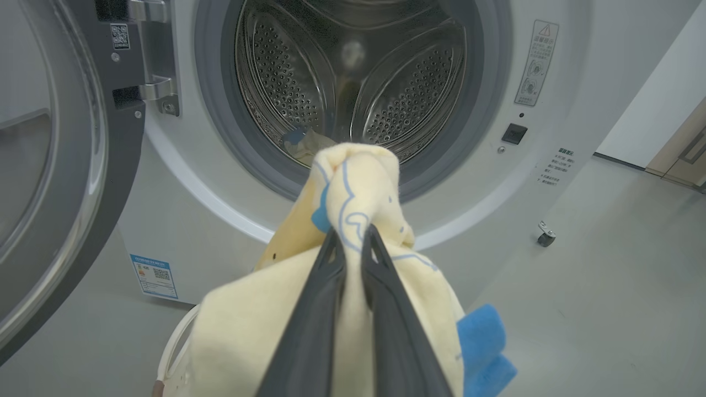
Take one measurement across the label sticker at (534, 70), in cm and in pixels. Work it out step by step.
Physical size ~ 8.0 cm
Edges: (526, 104), (547, 22)
Size in the image = sqrt((547 - 526)**2 + (104 - 22)**2) = 85 px
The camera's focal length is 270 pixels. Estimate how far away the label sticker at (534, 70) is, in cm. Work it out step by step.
Distance from the camera = focal length * physical size / size in the image = 270 * 8.0 / 85 = 25.4 cm
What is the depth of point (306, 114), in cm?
36.1
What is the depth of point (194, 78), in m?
0.27
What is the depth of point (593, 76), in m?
0.26
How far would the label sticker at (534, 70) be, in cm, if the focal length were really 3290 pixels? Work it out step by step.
Distance from the camera = focal length * physical size / size in the image = 3290 * 8.0 / 85 = 309.6 cm
